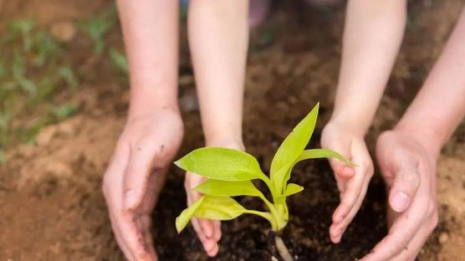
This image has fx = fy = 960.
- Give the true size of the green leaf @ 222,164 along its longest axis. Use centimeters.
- about 8.2 cm
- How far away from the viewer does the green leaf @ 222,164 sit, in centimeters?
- about 87.4 cm
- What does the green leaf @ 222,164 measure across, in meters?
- about 0.029 m
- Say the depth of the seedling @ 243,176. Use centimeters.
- about 87.7 cm
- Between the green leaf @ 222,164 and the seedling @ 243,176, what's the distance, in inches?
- about 0.9 in
